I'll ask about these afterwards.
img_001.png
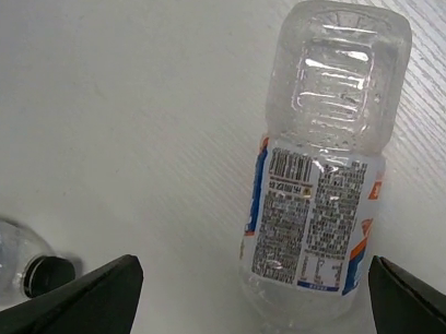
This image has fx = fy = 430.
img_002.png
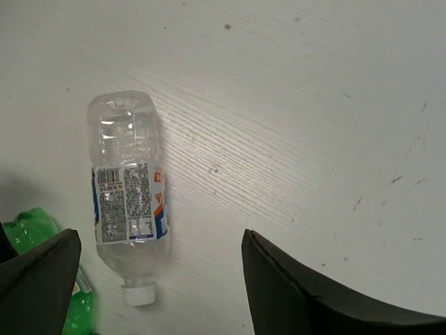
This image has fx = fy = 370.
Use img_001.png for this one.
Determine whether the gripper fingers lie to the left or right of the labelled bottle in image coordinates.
left
